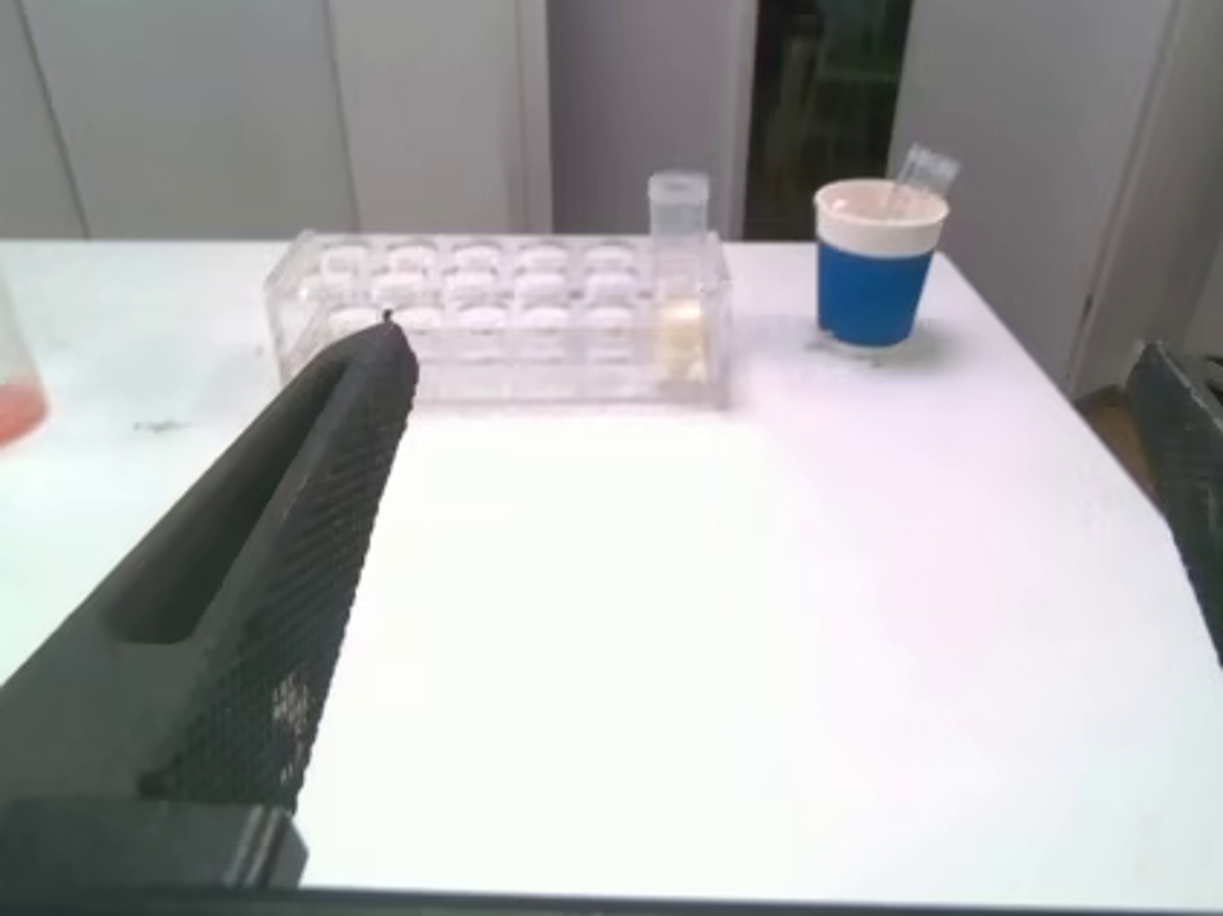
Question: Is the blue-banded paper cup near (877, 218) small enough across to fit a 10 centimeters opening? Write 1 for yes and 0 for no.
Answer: 1

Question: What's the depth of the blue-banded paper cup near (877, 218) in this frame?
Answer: Roughly 57.1 centimeters.

